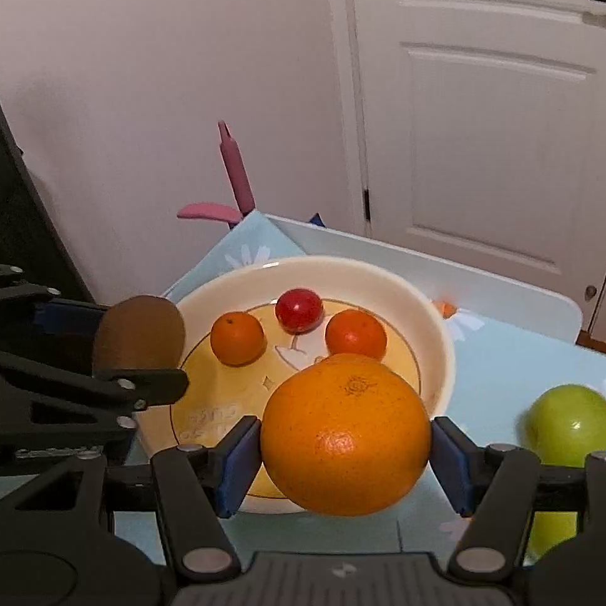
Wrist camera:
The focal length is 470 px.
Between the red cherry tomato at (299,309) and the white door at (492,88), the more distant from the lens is the white door.
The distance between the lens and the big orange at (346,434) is 11.8 centimeters.
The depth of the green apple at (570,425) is 21.2 centimeters.
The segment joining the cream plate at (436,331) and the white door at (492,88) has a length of 96.5 centimeters.
